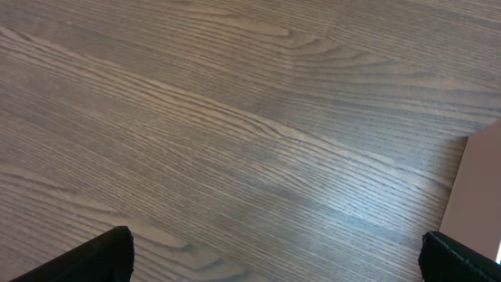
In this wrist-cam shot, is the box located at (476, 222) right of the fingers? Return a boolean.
true
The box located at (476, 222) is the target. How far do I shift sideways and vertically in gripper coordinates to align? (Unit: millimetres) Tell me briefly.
Move the gripper 162 mm right and 96 mm down.
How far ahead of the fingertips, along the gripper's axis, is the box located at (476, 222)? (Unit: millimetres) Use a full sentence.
The approach depth from the fingertips to the box located at (476, 222) is about 114 mm.
